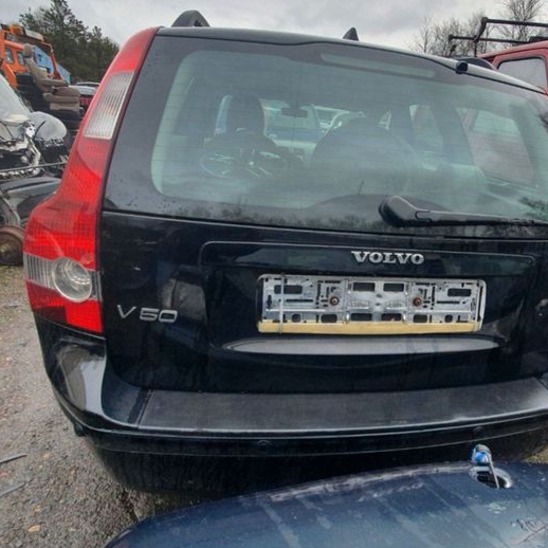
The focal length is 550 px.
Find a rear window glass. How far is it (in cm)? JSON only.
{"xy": [335, 138], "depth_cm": 151.1}
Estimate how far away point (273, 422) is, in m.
1.361
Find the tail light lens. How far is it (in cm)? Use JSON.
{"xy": [78, 206], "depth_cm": 130.9}
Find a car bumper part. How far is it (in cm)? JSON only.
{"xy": [305, 414], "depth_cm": 140.1}
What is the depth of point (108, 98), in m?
1.401
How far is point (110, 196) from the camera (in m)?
1.289
